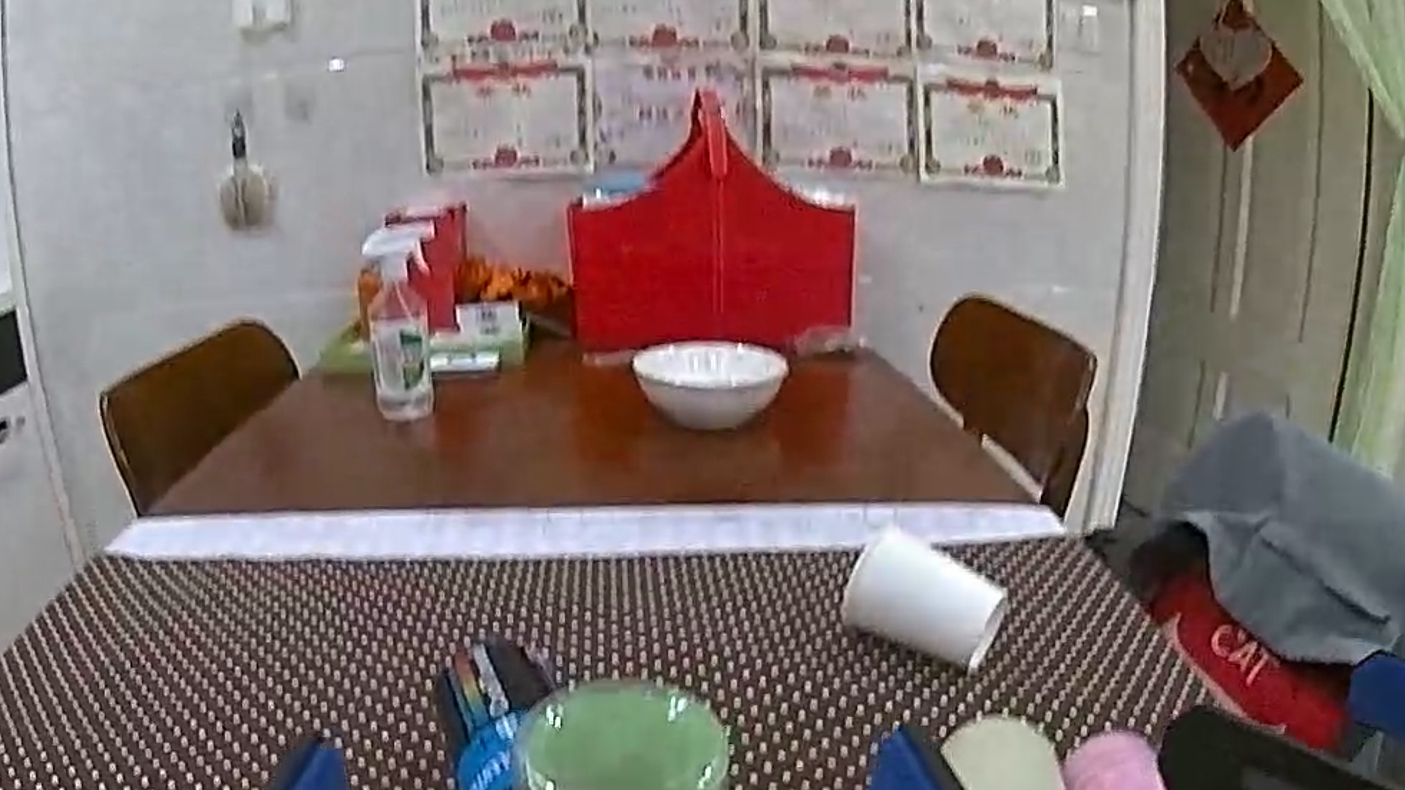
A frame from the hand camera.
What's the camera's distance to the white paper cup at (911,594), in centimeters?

50.2 cm.

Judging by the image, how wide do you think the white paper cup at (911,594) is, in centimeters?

5.9 cm.

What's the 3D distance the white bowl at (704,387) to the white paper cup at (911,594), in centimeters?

43.2 cm.

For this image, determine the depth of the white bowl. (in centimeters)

88.9 cm.

